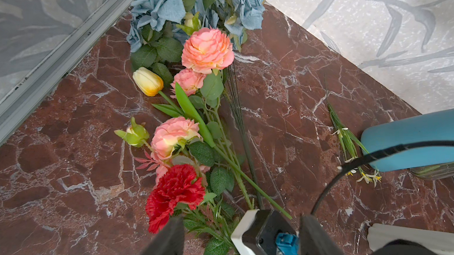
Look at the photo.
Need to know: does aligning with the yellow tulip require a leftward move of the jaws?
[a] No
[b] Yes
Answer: [b] Yes
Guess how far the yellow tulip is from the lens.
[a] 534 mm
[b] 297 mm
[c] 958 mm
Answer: [b] 297 mm
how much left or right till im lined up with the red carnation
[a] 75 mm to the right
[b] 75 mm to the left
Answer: [b] 75 mm to the left
